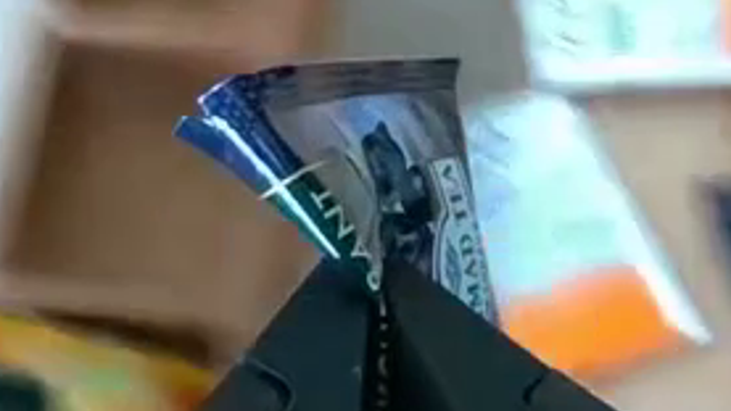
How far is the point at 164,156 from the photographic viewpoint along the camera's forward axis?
0.262 m

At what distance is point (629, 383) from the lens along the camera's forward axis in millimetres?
235

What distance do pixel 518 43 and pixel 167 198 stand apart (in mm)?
121

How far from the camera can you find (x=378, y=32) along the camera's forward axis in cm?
28.0

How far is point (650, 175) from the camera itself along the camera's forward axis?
0.256 meters

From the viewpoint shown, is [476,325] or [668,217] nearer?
[476,325]

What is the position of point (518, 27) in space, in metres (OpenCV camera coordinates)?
(0.049, -0.058, 0.278)

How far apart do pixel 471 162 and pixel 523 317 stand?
0.162 ft

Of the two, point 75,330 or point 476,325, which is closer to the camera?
point 476,325

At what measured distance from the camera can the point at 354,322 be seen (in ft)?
0.281

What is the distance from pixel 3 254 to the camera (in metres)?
0.208

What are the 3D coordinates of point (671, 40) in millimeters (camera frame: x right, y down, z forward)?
(94, -51, 267)

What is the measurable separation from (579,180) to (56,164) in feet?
0.500

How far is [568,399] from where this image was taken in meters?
0.072

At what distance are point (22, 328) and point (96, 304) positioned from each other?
0.018 meters

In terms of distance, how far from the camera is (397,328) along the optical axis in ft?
0.291

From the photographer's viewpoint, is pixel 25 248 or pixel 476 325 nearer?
pixel 476 325

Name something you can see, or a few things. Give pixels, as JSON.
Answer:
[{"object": "dark tea packet", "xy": [362, 175]}]
